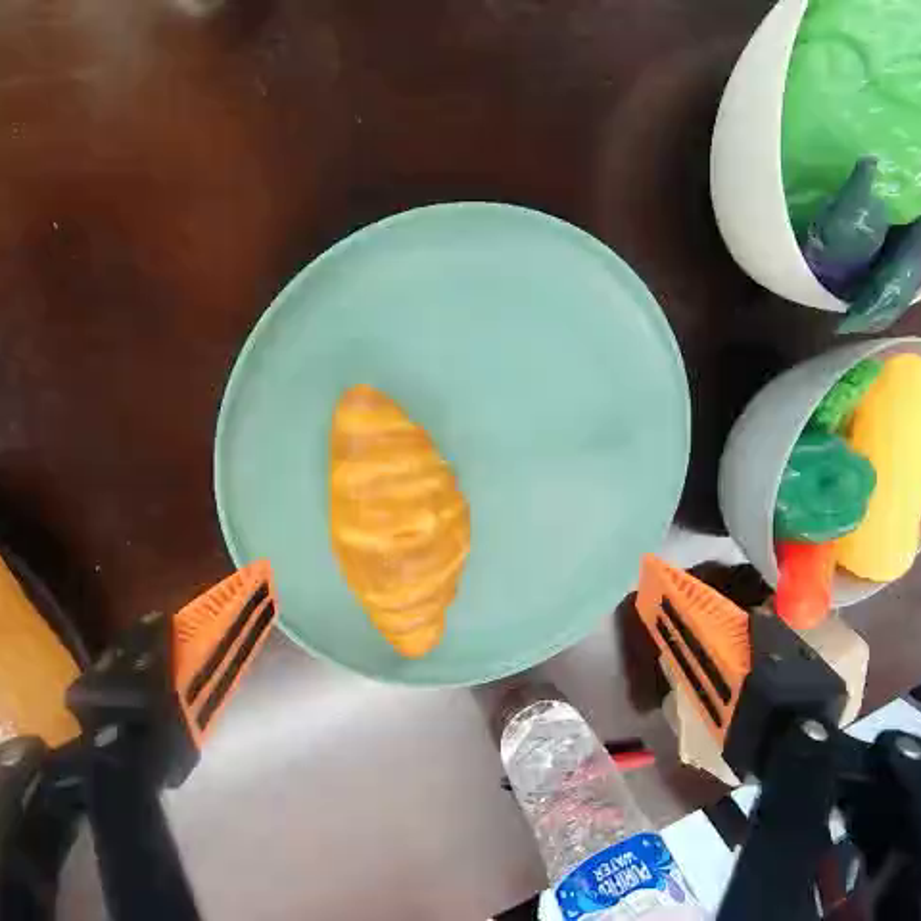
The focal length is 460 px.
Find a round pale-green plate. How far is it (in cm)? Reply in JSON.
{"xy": [565, 384], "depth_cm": 24.9}
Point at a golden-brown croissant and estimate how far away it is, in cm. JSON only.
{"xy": [400, 520], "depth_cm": 20.2}
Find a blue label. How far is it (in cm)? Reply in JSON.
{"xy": [614, 881], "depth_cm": 21.2}
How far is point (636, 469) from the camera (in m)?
0.273
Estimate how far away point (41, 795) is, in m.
0.073
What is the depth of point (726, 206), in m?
0.224
